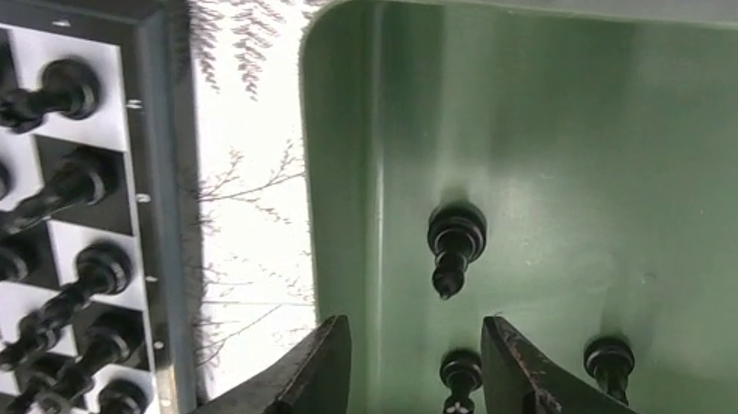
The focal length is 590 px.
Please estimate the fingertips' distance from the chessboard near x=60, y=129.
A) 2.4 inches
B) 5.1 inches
B
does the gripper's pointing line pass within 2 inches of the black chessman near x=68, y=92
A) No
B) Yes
A
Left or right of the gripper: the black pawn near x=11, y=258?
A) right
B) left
B
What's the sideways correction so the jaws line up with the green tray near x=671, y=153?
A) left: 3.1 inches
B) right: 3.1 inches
B
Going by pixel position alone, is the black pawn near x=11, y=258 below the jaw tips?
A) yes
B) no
B
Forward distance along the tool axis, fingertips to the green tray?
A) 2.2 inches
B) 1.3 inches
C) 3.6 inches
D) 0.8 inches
A
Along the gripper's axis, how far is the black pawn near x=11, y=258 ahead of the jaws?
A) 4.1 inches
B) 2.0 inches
B
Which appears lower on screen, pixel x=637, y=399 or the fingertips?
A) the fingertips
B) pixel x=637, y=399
B
